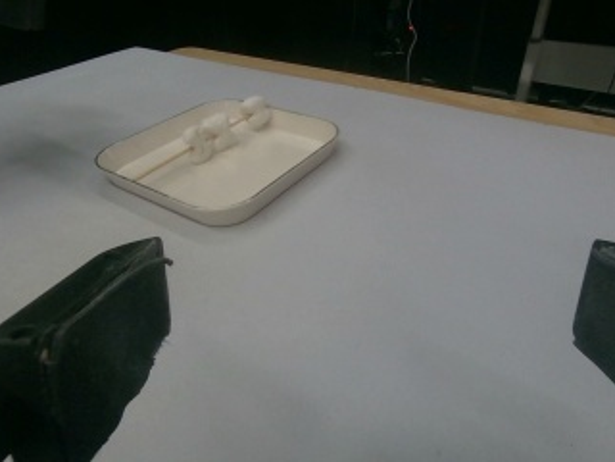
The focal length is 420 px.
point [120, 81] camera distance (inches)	20.8
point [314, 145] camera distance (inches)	13.9
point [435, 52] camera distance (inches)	68.9
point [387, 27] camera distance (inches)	70.9
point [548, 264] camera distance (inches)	8.9
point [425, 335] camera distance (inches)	7.7
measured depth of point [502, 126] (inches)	14.5
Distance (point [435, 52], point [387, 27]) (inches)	9.4
